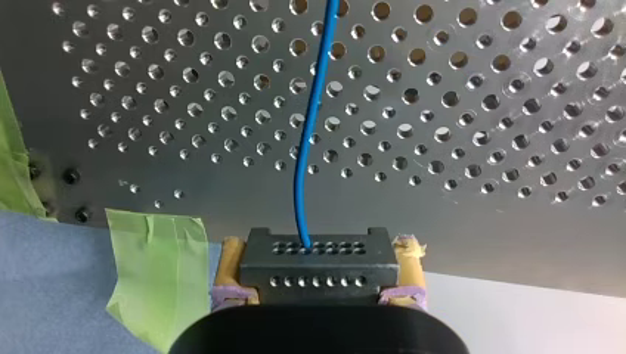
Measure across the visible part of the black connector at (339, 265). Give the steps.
True size: about 4.2 cm
Edges: (239, 265), (396, 265)
Apparent size = 396 - 239 = 157 px
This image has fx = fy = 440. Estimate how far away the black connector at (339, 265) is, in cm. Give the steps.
Distance = focal length * true size / apparent size = 440 * 4.2 / 157 = 11.8 cm
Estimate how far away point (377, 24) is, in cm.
21.6
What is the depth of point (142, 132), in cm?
26.8
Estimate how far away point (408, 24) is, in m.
0.21
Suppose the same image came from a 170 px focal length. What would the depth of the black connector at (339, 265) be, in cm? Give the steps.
Distance = focal length * true size / apparent size = 170 * 4.2 / 157 = 4.5 cm
